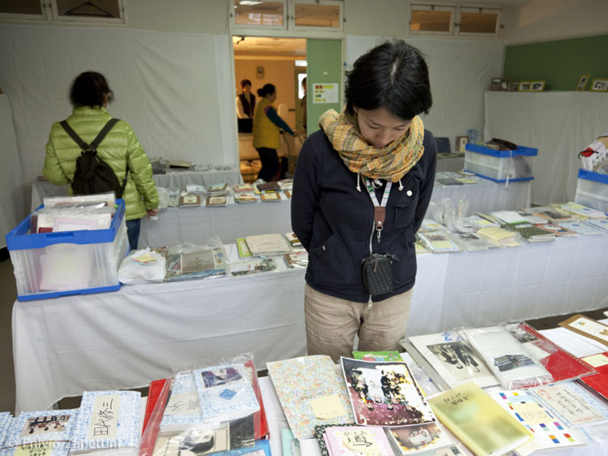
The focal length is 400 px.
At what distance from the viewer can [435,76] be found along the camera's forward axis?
5.65m

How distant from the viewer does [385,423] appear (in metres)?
0.98

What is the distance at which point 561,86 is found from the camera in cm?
493

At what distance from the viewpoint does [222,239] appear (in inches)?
125

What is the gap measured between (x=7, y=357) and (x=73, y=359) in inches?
37.3

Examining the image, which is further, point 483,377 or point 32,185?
point 32,185

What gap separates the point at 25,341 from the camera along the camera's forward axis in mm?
1718

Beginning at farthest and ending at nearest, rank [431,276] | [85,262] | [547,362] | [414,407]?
1. [431,276]
2. [85,262]
3. [547,362]
4. [414,407]

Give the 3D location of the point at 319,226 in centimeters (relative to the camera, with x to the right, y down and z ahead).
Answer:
(5, -1, 127)

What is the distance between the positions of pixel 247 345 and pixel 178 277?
50cm

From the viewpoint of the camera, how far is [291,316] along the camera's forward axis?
208cm

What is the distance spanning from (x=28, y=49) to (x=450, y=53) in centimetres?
515

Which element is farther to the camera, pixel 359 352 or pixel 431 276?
pixel 431 276

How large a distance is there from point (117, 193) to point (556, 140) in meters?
5.01

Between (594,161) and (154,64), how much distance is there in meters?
4.31

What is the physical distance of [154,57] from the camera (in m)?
4.52

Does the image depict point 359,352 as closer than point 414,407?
No

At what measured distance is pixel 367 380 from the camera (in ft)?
3.64

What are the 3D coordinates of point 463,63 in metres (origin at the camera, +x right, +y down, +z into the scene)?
(2.26, -2.34, 5.71)

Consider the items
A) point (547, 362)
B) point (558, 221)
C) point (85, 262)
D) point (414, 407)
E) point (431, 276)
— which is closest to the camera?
point (414, 407)

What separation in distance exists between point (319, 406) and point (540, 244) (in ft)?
5.96

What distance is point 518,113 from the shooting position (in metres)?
5.40

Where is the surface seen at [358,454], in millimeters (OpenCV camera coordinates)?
(123, 509, 903)
